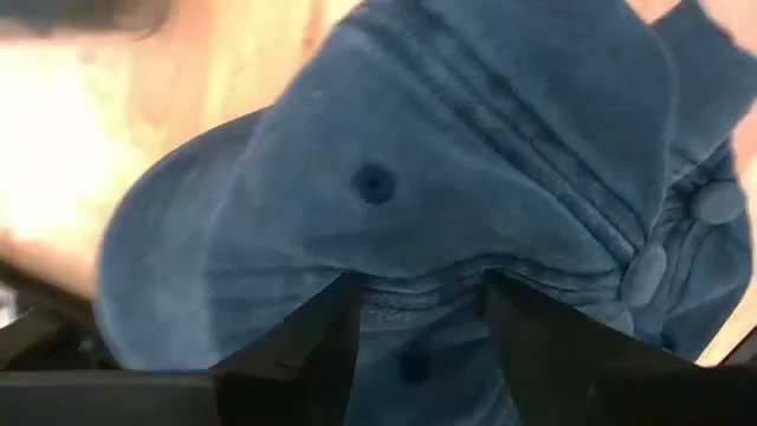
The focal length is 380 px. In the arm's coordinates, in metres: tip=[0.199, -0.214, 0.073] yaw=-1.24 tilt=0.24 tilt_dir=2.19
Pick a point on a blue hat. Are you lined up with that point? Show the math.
Blue hat: pixel (492, 135)
Where the gripper would land: (417, 283)
Gap right in the picture ≈ 0.016 m
Gap up in the picture ≈ 0.041 m
Picture right, in the arm's axes = (cos(yaw), sin(yaw)) = (cos(-1.24), sin(-1.24)) = (0.325, -0.946)
Picture up, in the arm's axes = (-sin(yaw), cos(yaw)) = (0.946, 0.325)
Move = gap right × picture right + gap up × picture up = 0.016 × (0.325, -0.946) + 0.041 × (0.946, 0.325) = (0.044, -0.002) m
Target = tip + move = (0.199, -0.214) + (0.044, -0.002) = (0.243, -0.216) m
Distance to move = √(0.044² + (-0.002)²) = 0.044 m
Lined up (within 0.02 m)? 0.044 ≥ 0.02, so no
